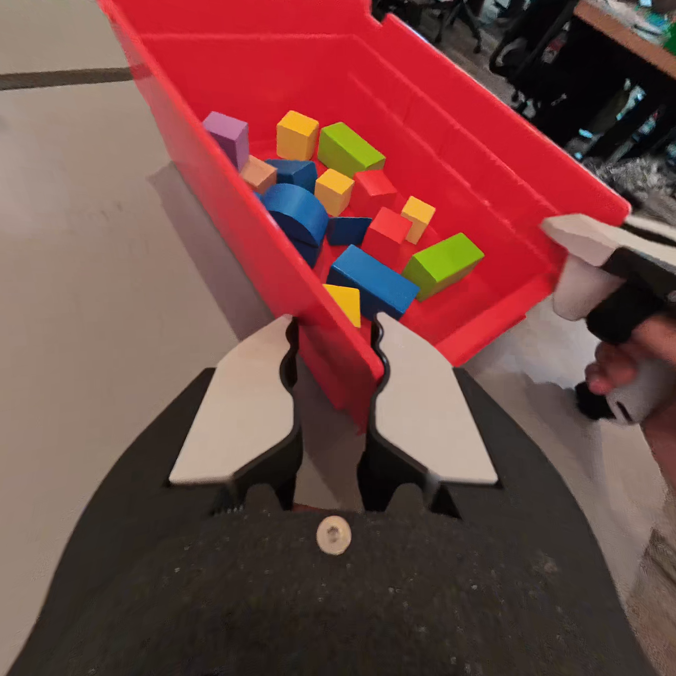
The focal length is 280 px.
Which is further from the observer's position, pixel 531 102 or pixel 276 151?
pixel 531 102

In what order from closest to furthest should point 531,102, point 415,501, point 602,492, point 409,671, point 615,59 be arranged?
point 409,671, point 415,501, point 602,492, point 615,59, point 531,102

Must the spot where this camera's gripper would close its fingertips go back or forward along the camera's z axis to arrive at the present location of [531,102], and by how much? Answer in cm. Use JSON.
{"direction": "forward", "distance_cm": 157.0}

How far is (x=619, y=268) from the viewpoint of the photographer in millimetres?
160

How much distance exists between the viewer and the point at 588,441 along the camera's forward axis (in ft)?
0.71

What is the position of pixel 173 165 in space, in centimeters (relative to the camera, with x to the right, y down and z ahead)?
(-14.5, -15.2, 24.9)

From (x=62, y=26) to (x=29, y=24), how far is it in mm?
27

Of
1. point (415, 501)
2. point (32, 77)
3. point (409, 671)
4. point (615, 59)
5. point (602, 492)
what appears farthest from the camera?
point (615, 59)

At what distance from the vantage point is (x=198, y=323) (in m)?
0.19

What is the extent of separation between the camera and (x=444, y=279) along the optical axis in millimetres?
216

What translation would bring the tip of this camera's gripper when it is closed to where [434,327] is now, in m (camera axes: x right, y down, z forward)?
(0.080, 0.001, 0.087)

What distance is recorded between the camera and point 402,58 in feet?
0.79

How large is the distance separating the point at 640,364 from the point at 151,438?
0.848ft

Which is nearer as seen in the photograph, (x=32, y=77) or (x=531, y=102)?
(x=32, y=77)

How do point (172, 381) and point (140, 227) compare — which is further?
point (140, 227)

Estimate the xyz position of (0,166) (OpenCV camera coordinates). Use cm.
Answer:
(-25.0, -12.7, 21.0)

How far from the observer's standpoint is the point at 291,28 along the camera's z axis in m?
0.23

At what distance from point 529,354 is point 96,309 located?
325 millimetres

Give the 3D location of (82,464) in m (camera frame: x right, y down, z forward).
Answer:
(-0.130, 0.064, 0.144)

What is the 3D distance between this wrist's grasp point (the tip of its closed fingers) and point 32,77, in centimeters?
37.7

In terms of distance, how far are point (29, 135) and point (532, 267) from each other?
0.42 metres

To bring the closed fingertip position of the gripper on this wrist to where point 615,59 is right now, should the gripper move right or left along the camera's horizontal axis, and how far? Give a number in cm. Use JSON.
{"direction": "right", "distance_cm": 93.5}

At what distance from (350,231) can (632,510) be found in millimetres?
289

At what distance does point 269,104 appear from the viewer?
261 mm

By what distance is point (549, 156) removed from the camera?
0.636 feet

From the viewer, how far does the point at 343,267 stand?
197 mm

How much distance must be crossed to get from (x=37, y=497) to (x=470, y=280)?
32.0 centimetres
